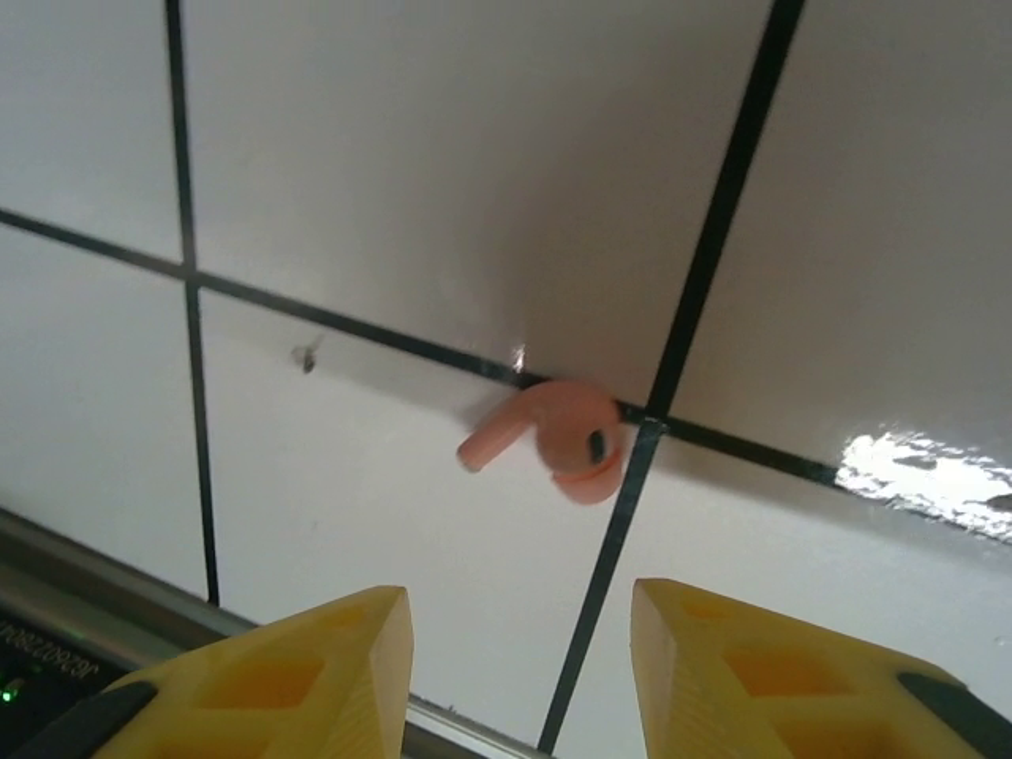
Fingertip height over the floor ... 3.3 cm
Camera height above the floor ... 10.0 cm
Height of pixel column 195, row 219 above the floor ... 0.0 cm
